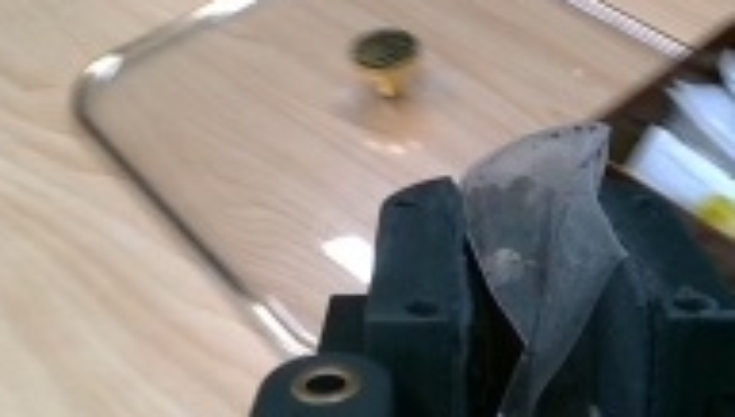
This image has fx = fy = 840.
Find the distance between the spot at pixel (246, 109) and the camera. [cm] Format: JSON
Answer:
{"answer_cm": 41.8}
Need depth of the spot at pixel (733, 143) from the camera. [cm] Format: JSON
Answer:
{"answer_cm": 30.2}
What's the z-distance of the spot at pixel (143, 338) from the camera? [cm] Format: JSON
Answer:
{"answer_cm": 33.3}
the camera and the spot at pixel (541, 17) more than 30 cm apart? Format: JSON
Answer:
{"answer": true}
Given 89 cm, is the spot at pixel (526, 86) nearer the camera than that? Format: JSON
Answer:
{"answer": true}
